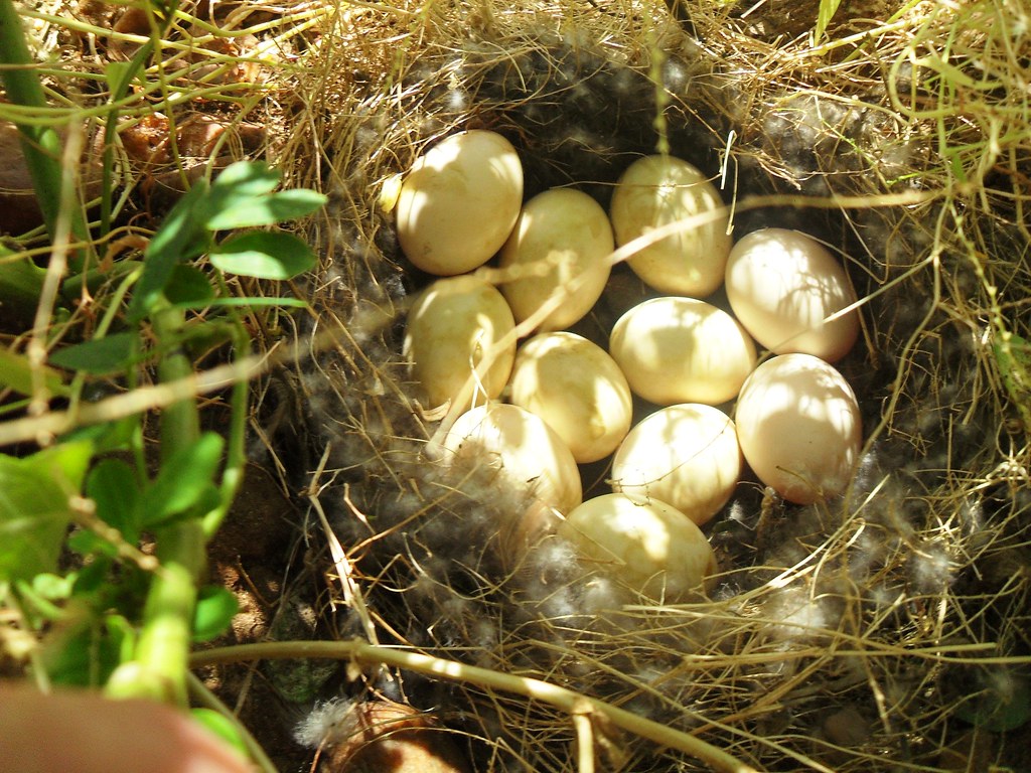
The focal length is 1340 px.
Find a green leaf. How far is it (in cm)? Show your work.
Location: (171, 249)
Opposite edges: (131, 320), (206, 181)
Apparent span = sqrt((206 - 131)^2 + (320 - 181)^2) = 158 px
True span ≈ 4.3 cm
Depth = focal length * true span / apparent span = 1340 * 4.3 / 158 = 36.5 cm
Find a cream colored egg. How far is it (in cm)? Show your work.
Location: (642, 546)
Opposite edges: (568, 514), (713, 574)
Apparent span = sqrt((713 - 568)^2 + (574 - 514)^2) = 157 px
True span ≈ 6.2 cm
Depth = focal length * true span / apparent span = 1340 * 6.2 / 157 = 52.9 cm
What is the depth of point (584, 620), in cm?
51.4
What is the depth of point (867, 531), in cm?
53.9
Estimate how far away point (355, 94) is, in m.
0.630
